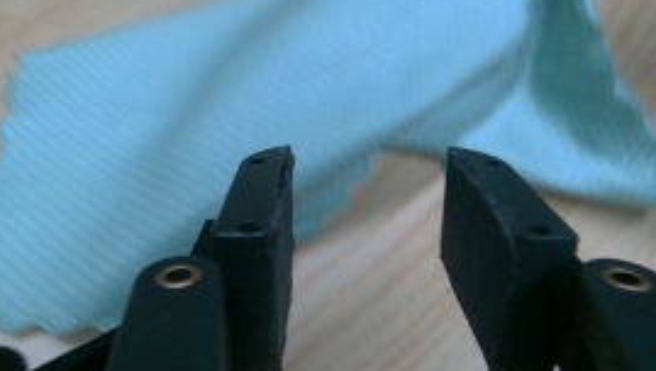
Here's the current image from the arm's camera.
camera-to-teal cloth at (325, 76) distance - 6.0in
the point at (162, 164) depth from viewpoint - 6.0in
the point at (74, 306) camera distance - 5.4in
